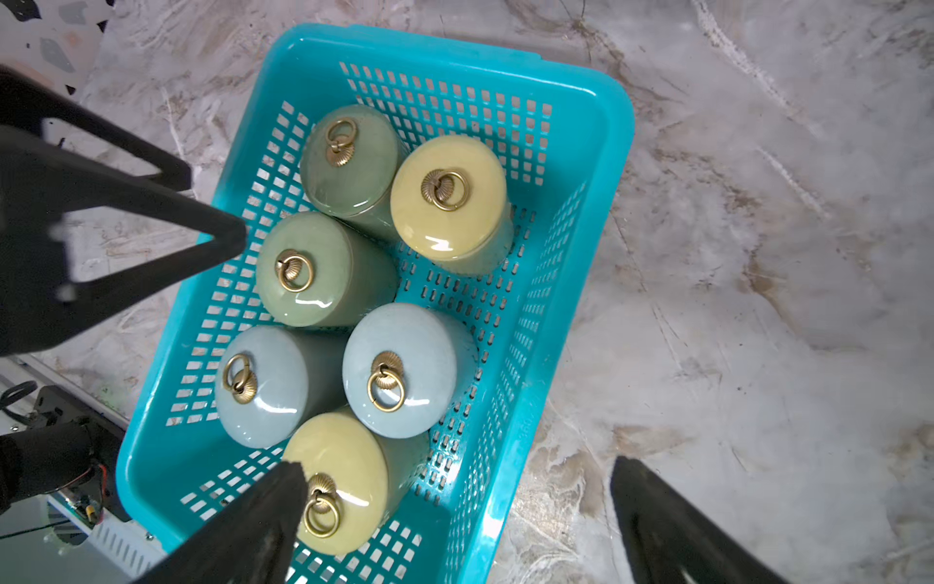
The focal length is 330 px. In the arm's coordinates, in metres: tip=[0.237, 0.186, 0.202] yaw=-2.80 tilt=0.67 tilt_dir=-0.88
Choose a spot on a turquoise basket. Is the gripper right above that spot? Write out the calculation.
Turquoise basket: pixel (549, 114)
Going straight down, the gripper lands at: (505, 415)
Offset right in the picture: about 0.030 m
Offset up in the picture: about 0.172 m
Picture right, in the arm's axes = (cos(yaw), sin(yaw)) = (cos(-2.80), sin(-2.80)) = (-0.942, -0.335)
Picture up, in the arm's axes = (-sin(yaw), cos(yaw)) = (0.335, -0.942)
Move = offset right * picture right + offset up * picture up = 0.030 * (-0.942, -0.335) + 0.172 * (0.335, -0.942) = (0.029, -0.172) m
New position = tip + move = (0.237, 0.186) + (0.029, -0.172) = (0.266, 0.014) m
Length of the move = sqrt(0.029^2 + (-0.172)^2) = 0.174 m
Lined up (within 0.02 m)? 0.174 >= 0.02, so no
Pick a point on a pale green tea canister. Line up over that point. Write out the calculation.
Pale green tea canister: pixel (326, 274)
Going straight down, the gripper lands at: (505, 415)
Offset right in the picture: about -0.122 m
Offset up in the picture: about 0.081 m
Picture right, in the arm's axes = (cos(yaw), sin(yaw)) = (cos(-2.80), sin(-2.80)) = (-0.942, -0.335)
Picture up, in the arm's axes = (-sin(yaw), cos(yaw)) = (0.335, -0.942)
Move = offset right * picture right + offset up * picture up = -0.122 * (-0.942, -0.335) + 0.081 * (0.335, -0.942) = (0.142, -0.035) m
New position = tip + move = (0.237, 0.186) + (0.142, -0.035) = (0.379, 0.151) m
Length of the move = sqrt(0.142^2 + (-0.035)^2) = 0.146 m
Lined up before moving (within 0.02 m)? 0.146 >= 0.02, so no
